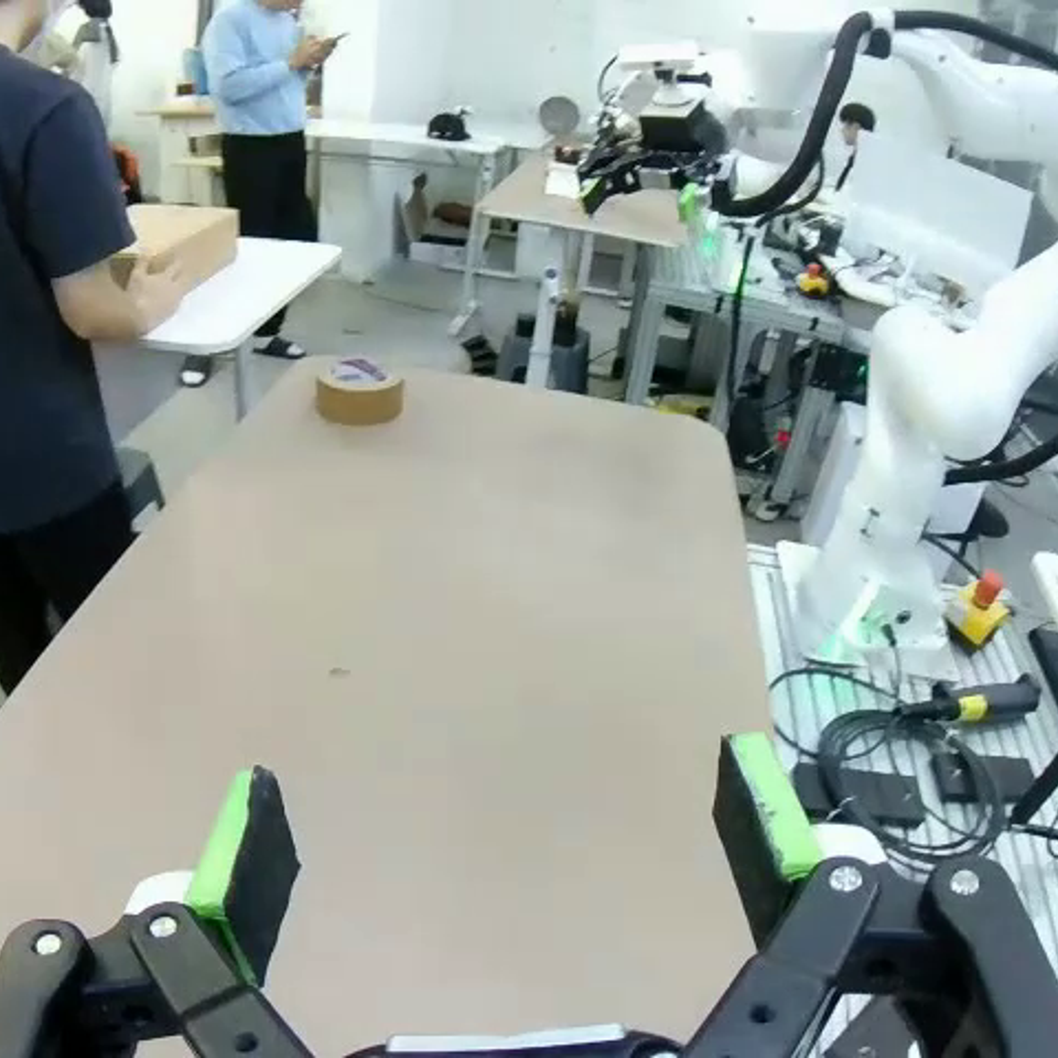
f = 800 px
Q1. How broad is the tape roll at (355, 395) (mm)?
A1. Roughly 104 millimetres

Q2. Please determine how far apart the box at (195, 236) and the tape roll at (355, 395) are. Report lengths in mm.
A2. Roughly 621 millimetres

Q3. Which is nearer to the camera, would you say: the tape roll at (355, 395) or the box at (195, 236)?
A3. The tape roll

